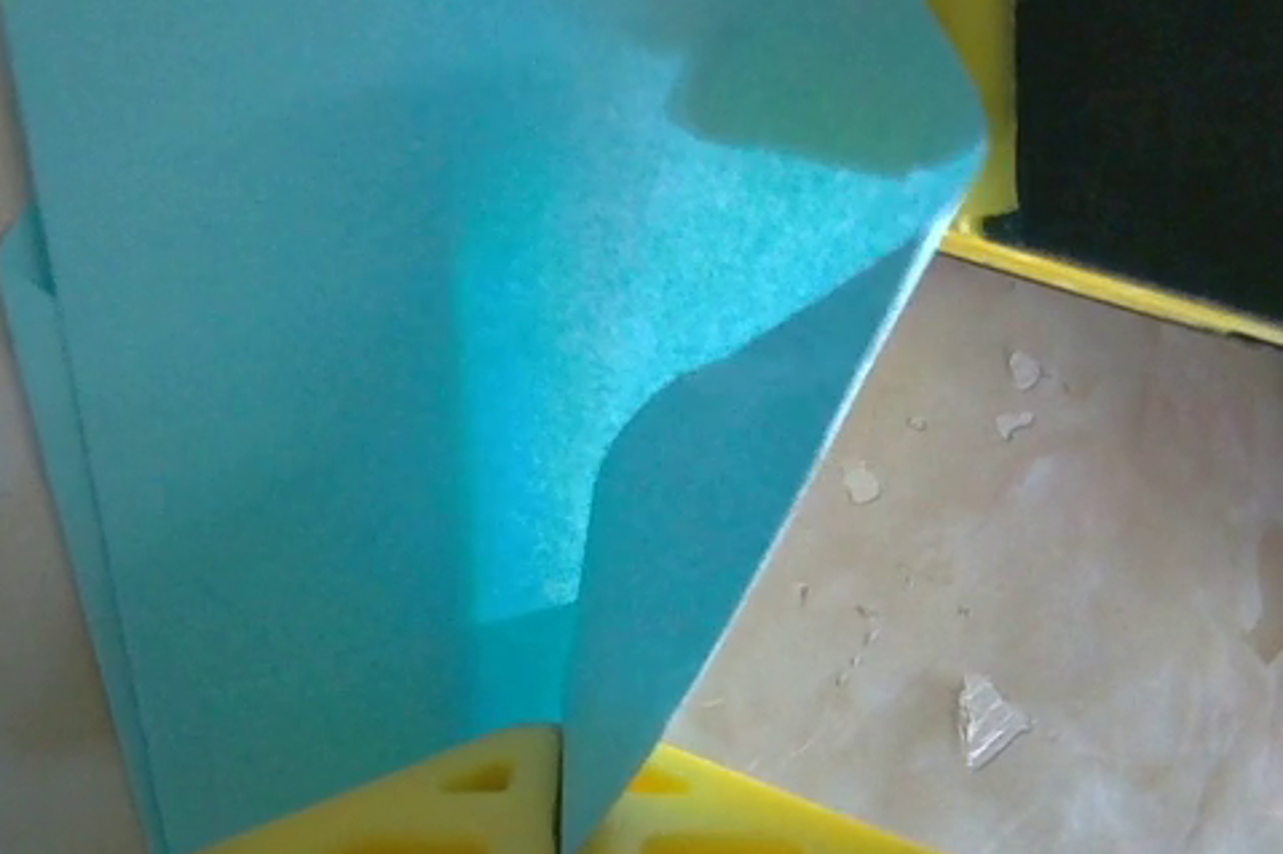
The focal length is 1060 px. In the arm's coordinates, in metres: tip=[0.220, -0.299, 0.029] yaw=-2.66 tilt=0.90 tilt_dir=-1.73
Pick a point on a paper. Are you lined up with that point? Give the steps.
Paper: at (464, 89)
Where the gripper would land, going straight down: (469, 760)
Error right in the picture: about -0.006 m
Error up in the picture: about 0.071 m
Picture right, in the arm's axes = (cos(yaw), sin(yaw)) = (cos(-2.66), sin(-2.66)) = (-0.886, -0.463)
Picture up, in the arm's axes = (-sin(yaw), cos(yaw)) = (0.463, -0.886)
Move = error right * picture right + error up * picture up = -0.006 * (-0.886, -0.463) + 0.071 * (0.463, -0.886) = (0.038, -0.060) m
Goal = tip + move = (0.220, -0.299) + (0.038, -0.060) = (0.258, -0.359) m
Distance to move = sqrt(0.038^2 + (-0.060)^2) = 0.071 m
Lined up (within 0.02 m)? 0.071 >= 0.02, so no
